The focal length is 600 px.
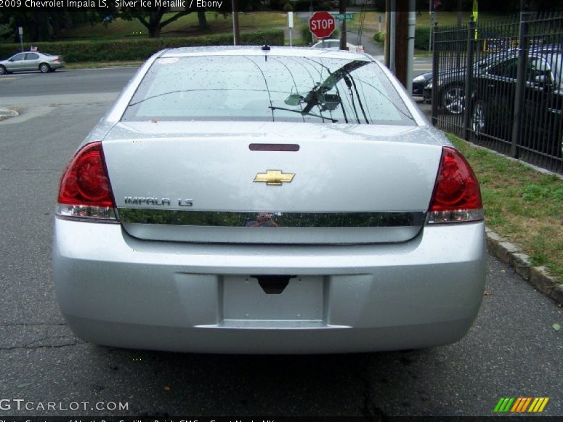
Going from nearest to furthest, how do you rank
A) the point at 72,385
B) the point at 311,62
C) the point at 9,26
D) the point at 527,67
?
the point at 72,385
the point at 311,62
the point at 527,67
the point at 9,26

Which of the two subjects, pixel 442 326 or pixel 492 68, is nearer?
pixel 442 326

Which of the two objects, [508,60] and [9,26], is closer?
[508,60]

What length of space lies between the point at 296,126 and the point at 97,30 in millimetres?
80857

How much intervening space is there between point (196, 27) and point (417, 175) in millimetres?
70838

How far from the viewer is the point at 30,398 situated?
9.26ft

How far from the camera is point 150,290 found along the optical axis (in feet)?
7.78

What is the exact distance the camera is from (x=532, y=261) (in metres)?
4.50

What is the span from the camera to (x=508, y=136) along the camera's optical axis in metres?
8.72

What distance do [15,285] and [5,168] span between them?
16.6ft

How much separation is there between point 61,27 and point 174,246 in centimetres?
8269

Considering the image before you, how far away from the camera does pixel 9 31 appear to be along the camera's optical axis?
50.5m

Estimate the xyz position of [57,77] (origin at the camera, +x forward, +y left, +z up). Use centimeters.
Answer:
(3315, 1242, 742)

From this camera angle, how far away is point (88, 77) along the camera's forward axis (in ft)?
105

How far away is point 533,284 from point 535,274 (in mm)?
74

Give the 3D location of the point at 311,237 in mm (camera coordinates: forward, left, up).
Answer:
(2432, -121, -106)

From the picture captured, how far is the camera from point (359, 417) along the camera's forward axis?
2.72 metres

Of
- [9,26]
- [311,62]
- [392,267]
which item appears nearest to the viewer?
[392,267]

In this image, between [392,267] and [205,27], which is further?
[205,27]

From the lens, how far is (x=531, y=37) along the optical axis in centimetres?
785

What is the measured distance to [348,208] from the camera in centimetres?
241

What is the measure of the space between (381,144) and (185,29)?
7027cm

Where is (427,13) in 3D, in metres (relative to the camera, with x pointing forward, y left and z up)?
(74.27, -18.09, 24.48)
